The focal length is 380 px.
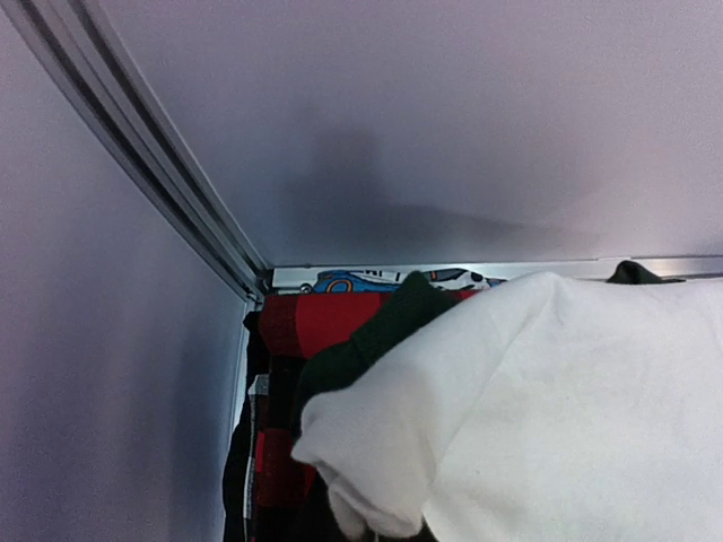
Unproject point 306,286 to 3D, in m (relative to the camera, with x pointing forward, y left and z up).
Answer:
(0.374, 0.051, -0.021)

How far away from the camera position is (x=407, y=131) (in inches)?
8.67

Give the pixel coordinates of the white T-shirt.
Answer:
(566,419)

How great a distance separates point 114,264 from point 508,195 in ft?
0.900

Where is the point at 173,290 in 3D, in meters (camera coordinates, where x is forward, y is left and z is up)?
(0.271, 0.142, -0.020)

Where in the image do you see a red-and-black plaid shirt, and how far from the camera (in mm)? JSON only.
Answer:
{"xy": [328, 321], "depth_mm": 180}

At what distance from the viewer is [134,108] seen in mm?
182

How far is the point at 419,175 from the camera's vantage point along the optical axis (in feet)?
0.839

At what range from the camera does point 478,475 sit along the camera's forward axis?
0.350ft

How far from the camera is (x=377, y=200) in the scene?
0.285m

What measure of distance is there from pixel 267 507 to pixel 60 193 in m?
0.188

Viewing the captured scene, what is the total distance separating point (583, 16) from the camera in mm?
136

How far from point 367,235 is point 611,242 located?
0.236m

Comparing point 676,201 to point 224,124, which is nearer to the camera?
point 224,124

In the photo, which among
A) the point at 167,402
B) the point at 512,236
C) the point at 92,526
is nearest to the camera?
the point at 92,526

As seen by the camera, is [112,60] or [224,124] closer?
[112,60]

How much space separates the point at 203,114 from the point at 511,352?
0.683 ft

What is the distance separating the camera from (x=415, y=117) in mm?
210

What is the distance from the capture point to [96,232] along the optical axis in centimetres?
18.7
